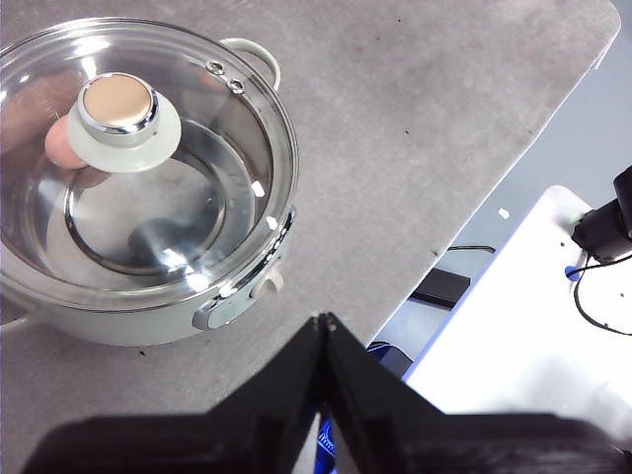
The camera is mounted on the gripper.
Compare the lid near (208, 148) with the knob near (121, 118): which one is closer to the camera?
The knob.
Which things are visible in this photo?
A pot with a lid, a grey tabletop, a white surface, a black cable and a dark gripper are visible.
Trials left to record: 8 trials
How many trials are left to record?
8 trials
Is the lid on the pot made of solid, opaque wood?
No, it is transparent with a metal rim.
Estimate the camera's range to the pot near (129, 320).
Approx. 29.7 cm.
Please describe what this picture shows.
The picture shows a covered cooking pot on a grey surface, with a dark gripper at the bottom edge and a white surface holding a black object and cable to the right.
